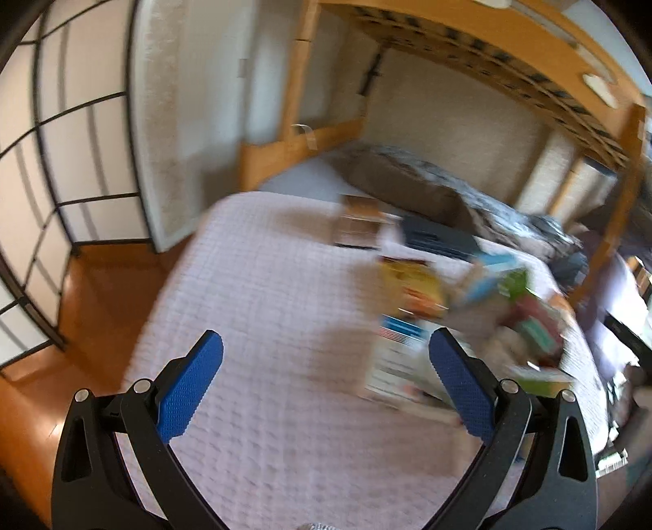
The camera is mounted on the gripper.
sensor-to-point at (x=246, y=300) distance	23.7 cm
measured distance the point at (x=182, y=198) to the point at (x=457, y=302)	147.6 cm
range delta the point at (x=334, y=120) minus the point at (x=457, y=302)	198.1 cm
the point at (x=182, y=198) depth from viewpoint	126.9 cm
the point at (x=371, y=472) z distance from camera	14.4 cm
